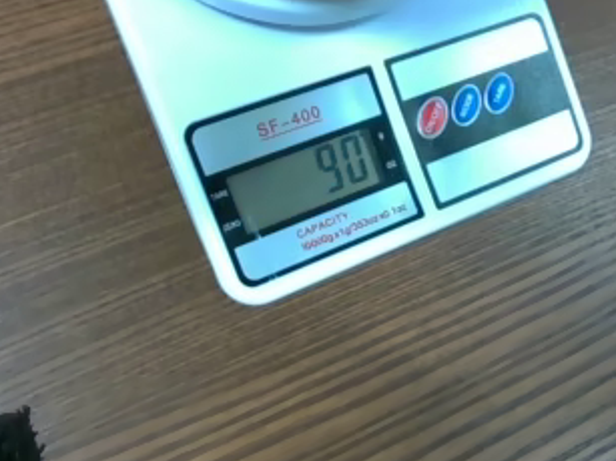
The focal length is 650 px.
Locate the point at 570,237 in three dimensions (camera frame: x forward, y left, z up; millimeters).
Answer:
(252, -105, -3)

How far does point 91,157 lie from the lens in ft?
0.730

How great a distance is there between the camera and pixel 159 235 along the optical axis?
0.732 feet

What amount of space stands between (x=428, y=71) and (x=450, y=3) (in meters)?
0.027

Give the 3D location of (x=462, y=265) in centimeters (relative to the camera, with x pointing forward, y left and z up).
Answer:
(24.2, -5.8, -1.3)

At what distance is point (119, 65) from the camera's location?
0.228 meters

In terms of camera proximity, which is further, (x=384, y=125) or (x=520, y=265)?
(x=520, y=265)

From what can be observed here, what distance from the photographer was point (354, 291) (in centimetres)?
23.3

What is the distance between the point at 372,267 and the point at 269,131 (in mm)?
62

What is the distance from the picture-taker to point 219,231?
210 millimetres

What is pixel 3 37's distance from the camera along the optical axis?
0.223 meters

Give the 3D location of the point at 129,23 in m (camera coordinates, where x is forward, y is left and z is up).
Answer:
(0.208, 0.056, 0.065)

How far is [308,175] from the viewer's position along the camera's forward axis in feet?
0.712

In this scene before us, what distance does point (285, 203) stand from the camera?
21.5 cm

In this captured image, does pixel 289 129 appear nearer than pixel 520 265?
Yes

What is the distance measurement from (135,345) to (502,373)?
13.1cm

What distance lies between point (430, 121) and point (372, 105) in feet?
0.073

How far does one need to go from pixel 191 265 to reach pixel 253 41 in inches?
3.04

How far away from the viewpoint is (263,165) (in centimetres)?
21.4

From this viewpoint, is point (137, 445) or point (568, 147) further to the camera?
point (568, 147)

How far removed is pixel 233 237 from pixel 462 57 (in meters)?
0.104
